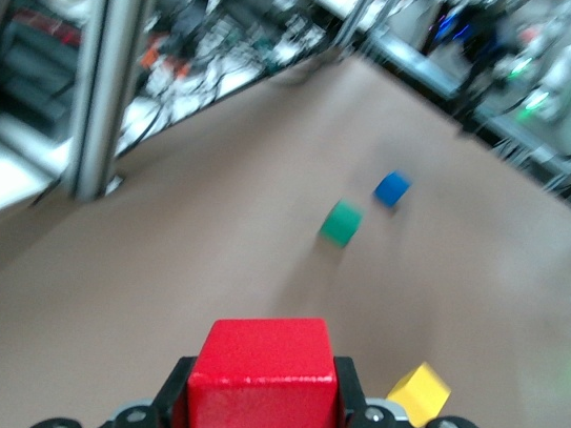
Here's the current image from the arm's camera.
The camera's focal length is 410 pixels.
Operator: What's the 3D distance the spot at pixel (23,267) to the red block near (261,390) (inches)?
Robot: 16.2 inches
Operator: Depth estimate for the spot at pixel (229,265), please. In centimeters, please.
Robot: 56.3 centimeters
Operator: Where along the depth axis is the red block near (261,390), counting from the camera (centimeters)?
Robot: 12.3 centimeters
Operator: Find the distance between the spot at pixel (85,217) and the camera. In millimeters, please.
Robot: 512 millimeters
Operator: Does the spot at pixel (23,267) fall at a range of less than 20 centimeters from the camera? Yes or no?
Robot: no
